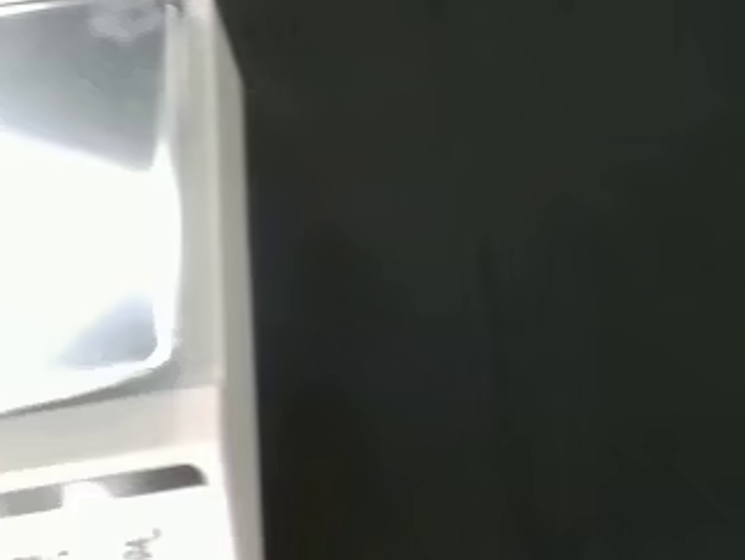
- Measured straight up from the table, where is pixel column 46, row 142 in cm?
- 7 cm
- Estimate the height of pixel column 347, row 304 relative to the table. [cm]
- 0 cm
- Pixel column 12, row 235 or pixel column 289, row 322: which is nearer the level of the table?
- Pixel column 289, row 322
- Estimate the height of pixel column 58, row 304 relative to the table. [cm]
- 6 cm
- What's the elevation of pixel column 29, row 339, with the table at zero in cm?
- 6 cm
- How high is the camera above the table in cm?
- 38 cm
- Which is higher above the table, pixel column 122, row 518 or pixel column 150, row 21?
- Pixel column 150, row 21
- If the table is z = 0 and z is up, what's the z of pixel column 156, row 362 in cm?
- 6 cm
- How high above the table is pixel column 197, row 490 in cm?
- 5 cm
